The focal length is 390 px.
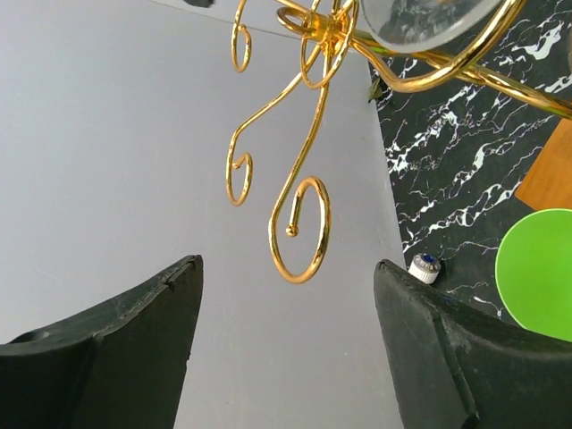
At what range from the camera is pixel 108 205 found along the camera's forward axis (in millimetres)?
488

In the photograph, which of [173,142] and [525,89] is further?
[173,142]

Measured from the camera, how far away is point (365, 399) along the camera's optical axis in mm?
512

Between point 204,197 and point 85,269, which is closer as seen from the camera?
point 85,269

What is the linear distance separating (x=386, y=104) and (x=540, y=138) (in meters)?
0.301

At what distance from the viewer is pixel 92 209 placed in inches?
18.85

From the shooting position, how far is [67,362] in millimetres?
61

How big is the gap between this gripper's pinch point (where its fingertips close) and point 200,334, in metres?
0.363

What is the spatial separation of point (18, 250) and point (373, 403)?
0.476 m

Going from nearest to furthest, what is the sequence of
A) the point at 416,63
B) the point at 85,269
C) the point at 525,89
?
the point at 525,89, the point at 85,269, the point at 416,63

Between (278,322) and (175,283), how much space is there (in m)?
0.416

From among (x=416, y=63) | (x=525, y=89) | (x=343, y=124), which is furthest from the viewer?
(x=343, y=124)

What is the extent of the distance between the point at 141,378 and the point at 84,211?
44.1 centimetres

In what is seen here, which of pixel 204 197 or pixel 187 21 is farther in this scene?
pixel 187 21

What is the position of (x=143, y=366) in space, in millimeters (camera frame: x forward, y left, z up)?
(91, 33, -36)

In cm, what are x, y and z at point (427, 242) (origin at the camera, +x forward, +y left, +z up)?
(56.2, -20.8, -4.1)

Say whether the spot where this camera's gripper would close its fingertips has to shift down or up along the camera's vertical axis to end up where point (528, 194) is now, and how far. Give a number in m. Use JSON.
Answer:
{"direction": "up", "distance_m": 0.040}

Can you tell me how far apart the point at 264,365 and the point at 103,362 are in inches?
17.48

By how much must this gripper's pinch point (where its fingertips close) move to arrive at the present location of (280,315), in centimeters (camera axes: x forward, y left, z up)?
(36.6, 0.8, -11.6)

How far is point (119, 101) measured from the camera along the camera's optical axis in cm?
53.9

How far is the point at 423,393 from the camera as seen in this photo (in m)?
0.093

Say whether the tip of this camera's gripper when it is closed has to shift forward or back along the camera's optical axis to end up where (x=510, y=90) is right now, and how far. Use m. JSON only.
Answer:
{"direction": "forward", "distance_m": 0.098}

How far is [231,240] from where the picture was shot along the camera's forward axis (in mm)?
529

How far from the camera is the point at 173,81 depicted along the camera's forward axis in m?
0.581

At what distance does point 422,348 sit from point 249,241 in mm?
453

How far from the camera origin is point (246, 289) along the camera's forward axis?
1.683 feet

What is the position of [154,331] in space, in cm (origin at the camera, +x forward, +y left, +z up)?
(9.7, 3.3, -2.9)
